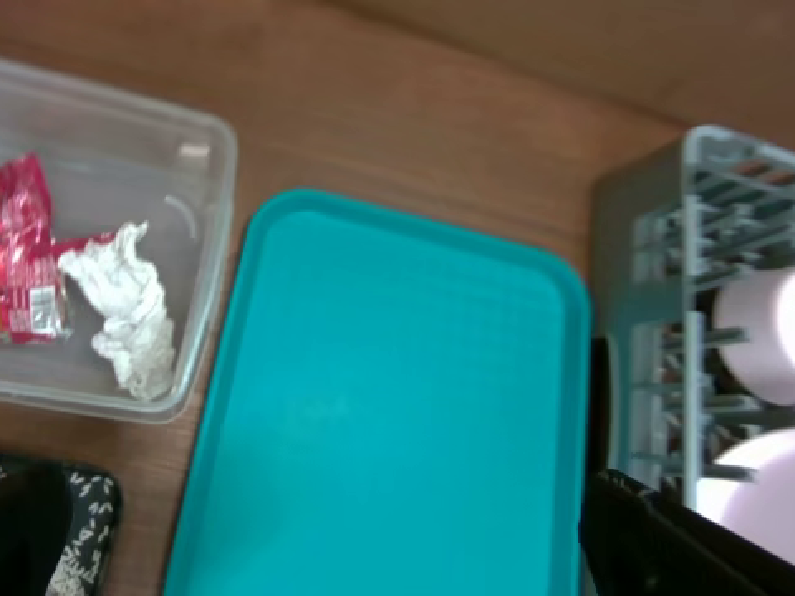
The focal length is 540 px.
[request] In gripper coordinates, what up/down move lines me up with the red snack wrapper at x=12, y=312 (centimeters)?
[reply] down 9.3
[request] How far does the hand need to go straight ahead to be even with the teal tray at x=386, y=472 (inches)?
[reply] 9.4
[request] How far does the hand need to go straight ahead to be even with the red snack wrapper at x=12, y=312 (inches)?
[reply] 9.7
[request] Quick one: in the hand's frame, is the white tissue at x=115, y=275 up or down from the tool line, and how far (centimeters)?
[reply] down 7.9
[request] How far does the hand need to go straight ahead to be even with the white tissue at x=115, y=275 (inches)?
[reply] 10.8
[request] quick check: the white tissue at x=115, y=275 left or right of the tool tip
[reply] left
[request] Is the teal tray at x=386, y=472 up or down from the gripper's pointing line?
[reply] down
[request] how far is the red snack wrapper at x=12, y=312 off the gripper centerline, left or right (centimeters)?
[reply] left 21.1
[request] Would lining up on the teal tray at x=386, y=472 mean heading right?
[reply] yes
